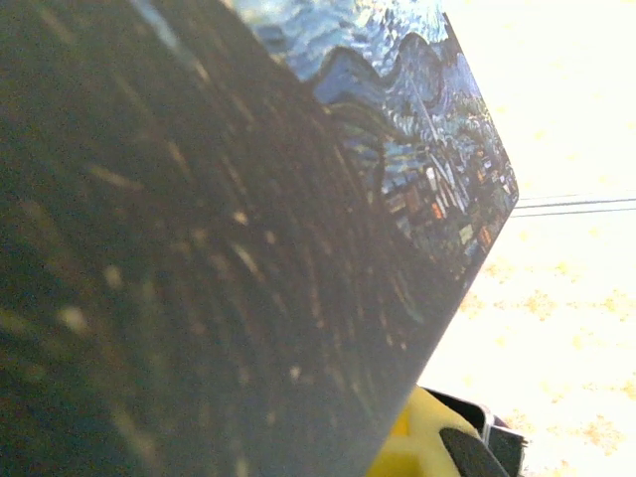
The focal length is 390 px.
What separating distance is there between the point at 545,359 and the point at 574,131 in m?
0.387

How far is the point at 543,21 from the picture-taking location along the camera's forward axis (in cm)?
45.9

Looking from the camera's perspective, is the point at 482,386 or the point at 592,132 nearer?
the point at 592,132

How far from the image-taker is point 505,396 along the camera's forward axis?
0.677m

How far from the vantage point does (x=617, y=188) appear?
2.382ft

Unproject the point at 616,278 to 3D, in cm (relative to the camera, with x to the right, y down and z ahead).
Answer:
(54.6, 7.1, 69.6)

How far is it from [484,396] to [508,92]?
50.6cm

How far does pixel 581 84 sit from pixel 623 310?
0.403 metres

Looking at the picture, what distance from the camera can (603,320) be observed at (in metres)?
0.677

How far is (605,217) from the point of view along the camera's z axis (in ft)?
2.439

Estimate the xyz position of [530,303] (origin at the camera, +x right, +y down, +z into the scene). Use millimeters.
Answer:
(407, 120, 728)

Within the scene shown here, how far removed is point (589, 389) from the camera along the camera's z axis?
642 millimetres

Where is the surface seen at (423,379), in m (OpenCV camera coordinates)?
(0.209, 0.264, 0.735)

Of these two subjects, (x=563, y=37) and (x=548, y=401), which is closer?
(x=563, y=37)

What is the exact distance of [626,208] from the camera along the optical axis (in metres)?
0.724

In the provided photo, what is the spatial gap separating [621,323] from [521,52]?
0.497m

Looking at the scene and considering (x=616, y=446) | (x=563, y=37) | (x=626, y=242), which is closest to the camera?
(x=563, y=37)

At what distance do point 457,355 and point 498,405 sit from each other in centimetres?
10.5

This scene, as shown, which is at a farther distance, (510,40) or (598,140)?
(598,140)

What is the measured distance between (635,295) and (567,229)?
0.518 ft

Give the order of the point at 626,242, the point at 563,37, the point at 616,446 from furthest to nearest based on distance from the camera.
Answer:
1. the point at 626,242
2. the point at 616,446
3. the point at 563,37

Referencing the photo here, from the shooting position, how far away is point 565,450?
618 millimetres

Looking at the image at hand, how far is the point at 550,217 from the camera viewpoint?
0.778 metres
